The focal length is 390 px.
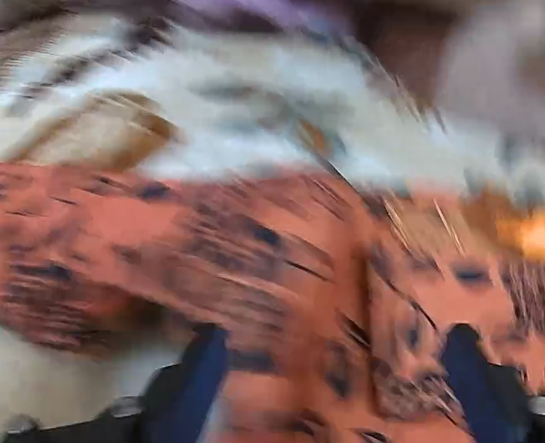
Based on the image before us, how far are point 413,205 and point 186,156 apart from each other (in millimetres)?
184

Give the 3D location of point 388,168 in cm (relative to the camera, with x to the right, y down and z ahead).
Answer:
(10.6, -4.9, 34.5)

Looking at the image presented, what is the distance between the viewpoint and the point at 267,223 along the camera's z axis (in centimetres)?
24.5

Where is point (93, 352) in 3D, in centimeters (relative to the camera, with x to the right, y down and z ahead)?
(-10.0, 7.0, 18.9)

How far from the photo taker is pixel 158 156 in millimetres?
295

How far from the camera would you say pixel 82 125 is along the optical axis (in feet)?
1.004

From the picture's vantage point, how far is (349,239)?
25.1 cm

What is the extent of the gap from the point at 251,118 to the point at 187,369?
29.0cm

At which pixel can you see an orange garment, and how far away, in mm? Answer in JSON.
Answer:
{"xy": [80, 248], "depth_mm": 225}

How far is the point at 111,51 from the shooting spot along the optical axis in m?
0.386

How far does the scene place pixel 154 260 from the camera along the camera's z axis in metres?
0.225

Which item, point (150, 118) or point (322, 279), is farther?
point (150, 118)

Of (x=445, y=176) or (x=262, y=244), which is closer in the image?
(x=262, y=244)

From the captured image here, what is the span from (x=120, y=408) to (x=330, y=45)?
44.2cm

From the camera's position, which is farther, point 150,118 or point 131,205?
point 150,118

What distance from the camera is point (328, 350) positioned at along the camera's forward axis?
0.206 meters

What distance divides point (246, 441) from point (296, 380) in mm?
41

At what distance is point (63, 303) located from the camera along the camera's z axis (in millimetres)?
199
